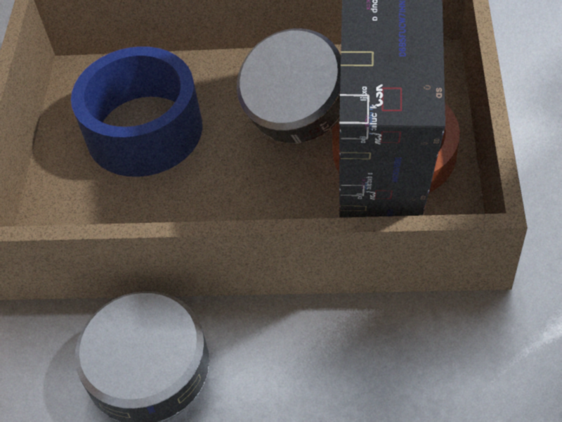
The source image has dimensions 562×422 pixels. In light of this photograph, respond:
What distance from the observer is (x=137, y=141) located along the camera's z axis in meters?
0.67

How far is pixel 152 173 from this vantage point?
0.71 meters

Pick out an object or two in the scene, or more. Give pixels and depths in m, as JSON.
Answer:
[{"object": "can", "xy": [142, 357], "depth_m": 0.577}]

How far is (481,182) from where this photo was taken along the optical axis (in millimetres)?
675

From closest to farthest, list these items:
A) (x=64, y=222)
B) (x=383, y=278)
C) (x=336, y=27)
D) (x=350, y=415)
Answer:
(x=350, y=415) → (x=383, y=278) → (x=64, y=222) → (x=336, y=27)

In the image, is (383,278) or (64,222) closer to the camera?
(383,278)

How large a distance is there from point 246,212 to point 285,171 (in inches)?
1.90

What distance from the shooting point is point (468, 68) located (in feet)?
2.39

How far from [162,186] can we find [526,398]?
0.31 m

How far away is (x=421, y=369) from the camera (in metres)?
0.60

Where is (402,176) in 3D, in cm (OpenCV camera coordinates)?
(7.2, -2.1, 53.6)

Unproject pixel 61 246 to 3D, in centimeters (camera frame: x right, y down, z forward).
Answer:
(-14.6, 2.4, 59.4)

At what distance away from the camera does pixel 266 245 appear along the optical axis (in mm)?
589

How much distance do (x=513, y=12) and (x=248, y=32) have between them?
0.770ft

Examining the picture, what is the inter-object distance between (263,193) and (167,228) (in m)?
0.12

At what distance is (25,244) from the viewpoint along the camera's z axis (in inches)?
23.36

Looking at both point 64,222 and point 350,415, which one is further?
point 64,222

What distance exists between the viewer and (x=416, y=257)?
596mm
